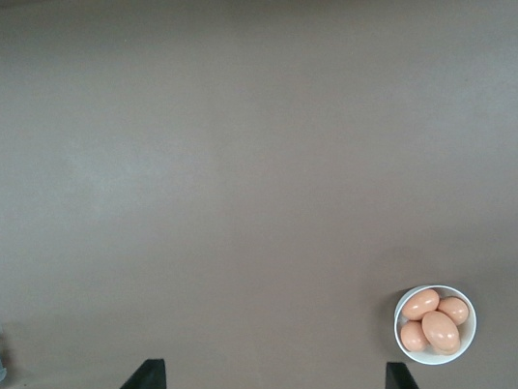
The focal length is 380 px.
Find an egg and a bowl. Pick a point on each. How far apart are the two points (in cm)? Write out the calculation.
Egg: pixel (424, 300), depth ≈ 53.6 cm
Bowl: pixel (427, 357), depth ≈ 54.3 cm
Offset in the image plane ≈ 8.5 cm
Depth offset = 54.3 − 53.6 = 0.7 cm
Straight-line distance = √(offset in the image plane² + depth offset²) = √(8.5² + 0.7²) = 8.5 cm
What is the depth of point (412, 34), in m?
0.53
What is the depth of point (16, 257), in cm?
55.9
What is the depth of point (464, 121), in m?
0.54
